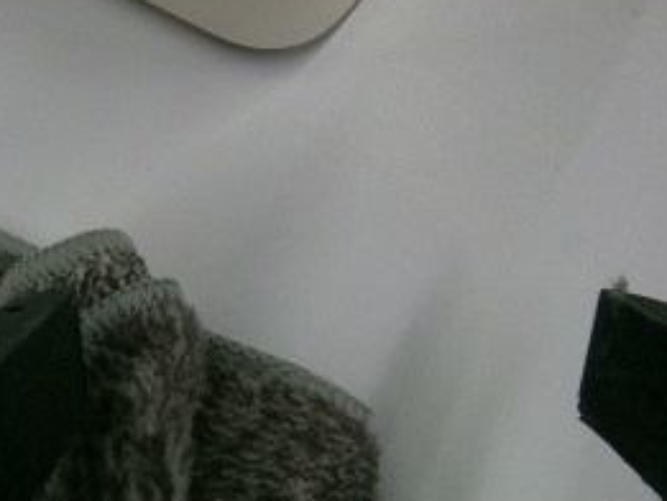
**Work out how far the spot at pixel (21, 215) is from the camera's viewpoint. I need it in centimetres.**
Approx. 15.8cm

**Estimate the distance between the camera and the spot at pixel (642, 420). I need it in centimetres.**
Approx. 8.3cm

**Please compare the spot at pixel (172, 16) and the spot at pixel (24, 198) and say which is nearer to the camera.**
The spot at pixel (24, 198)

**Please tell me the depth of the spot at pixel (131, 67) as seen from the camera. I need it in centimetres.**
Approx. 18.8cm

